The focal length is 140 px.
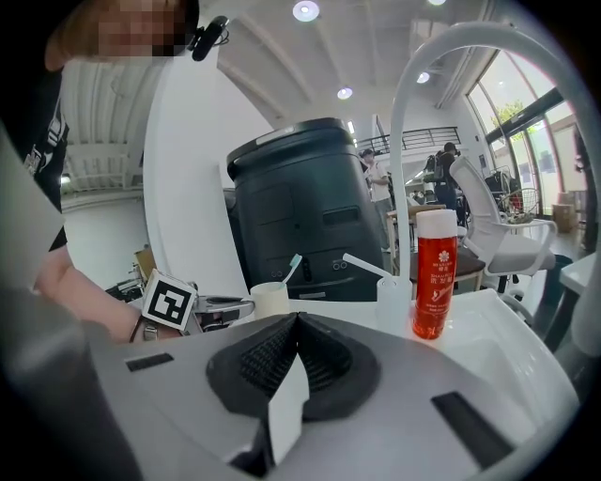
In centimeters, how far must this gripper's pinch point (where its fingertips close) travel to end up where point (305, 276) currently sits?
39.2

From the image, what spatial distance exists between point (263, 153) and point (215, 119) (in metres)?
0.311

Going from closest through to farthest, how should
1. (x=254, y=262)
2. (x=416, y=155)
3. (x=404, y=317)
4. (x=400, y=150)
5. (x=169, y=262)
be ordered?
(x=400, y=150) → (x=404, y=317) → (x=169, y=262) → (x=254, y=262) → (x=416, y=155)

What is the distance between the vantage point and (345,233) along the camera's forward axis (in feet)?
1.472

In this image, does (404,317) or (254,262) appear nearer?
(404,317)

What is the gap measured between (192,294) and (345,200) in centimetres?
45.3

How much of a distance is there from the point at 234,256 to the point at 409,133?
20.619 ft

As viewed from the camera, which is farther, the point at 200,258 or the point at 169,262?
the point at 200,258

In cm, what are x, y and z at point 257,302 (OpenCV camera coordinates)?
(-8.8, 12.6, 27.2)

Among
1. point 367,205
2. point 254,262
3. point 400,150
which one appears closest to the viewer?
point 400,150

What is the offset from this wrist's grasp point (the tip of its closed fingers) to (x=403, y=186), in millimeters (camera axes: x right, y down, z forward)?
(141, -125, 48)

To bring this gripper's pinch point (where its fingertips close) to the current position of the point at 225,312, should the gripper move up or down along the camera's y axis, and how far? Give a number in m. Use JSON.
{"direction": "down", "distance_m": 0.069}

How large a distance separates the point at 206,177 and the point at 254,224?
24.3 centimetres

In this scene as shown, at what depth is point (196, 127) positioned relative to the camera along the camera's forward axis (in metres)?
0.360

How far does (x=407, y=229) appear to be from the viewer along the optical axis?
0.165 metres

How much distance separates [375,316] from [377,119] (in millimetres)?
6267

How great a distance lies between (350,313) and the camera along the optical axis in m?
0.286

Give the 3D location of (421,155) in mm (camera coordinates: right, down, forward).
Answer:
(4105, -2930, 3494)

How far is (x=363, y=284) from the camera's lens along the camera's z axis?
1.498 feet

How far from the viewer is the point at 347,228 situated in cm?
44.6

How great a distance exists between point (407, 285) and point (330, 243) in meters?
0.295

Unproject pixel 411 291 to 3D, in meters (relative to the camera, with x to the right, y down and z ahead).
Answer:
(0.170, 0.077, 0.177)

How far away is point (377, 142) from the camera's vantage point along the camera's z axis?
4.135 m

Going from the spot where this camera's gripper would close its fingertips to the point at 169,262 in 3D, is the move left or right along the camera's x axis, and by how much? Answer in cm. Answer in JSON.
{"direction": "left", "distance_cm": 33.7}

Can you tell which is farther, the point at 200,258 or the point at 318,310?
the point at 200,258

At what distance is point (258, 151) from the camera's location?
419mm

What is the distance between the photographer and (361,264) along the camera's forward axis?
0.205 meters
